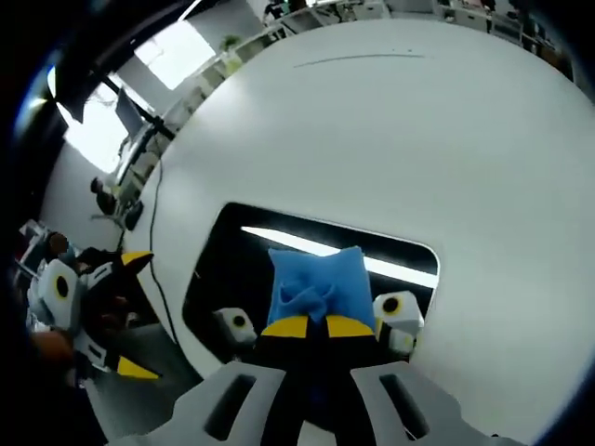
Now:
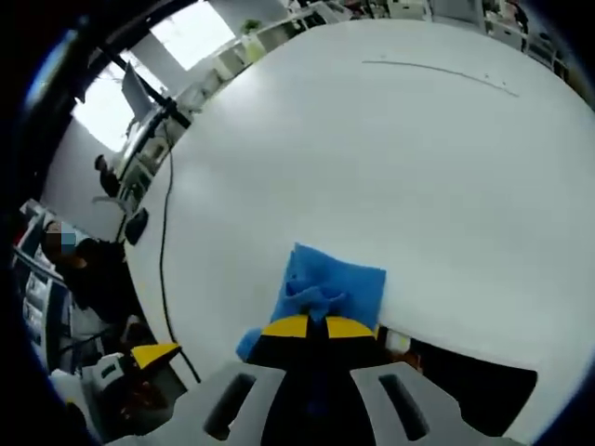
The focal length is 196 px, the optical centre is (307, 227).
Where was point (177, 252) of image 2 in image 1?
[162, 217]
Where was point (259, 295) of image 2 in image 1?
[203, 217]
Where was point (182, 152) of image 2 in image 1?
[170, 158]
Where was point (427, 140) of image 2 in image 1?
[310, 106]
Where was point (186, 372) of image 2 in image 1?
[157, 300]
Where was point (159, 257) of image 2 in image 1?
[150, 227]
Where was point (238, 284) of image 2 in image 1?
[194, 217]
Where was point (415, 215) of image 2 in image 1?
[288, 148]
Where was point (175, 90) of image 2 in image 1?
[162, 110]
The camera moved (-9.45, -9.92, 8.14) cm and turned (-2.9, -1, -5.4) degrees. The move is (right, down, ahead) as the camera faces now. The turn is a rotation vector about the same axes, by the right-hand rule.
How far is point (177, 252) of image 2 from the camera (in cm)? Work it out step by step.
In image 1: (162, 217)
Lens distortion: too large to triangulate
Estimated depth ≈ 23.7 cm
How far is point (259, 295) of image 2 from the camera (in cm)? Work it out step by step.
In image 1: (203, 217)
Lens distortion: too large to triangulate
Estimated depth ≈ 16.4 cm
